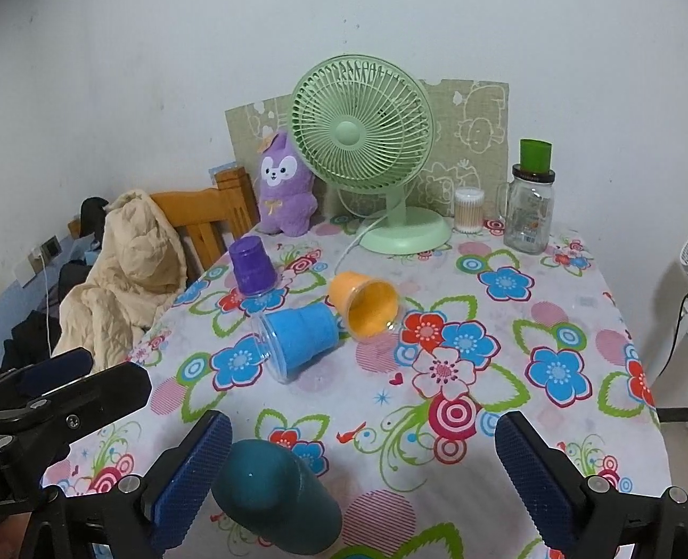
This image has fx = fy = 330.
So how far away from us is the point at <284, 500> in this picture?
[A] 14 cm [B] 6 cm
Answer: A
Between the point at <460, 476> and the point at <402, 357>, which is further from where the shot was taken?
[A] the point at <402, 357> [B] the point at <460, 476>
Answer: A
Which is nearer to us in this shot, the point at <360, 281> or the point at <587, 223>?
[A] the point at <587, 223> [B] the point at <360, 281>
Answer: B
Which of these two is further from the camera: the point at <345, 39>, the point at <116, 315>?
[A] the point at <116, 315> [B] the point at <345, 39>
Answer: A
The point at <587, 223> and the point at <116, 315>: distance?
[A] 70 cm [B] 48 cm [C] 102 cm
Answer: C
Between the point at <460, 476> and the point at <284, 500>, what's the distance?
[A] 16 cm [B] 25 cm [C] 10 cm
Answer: A
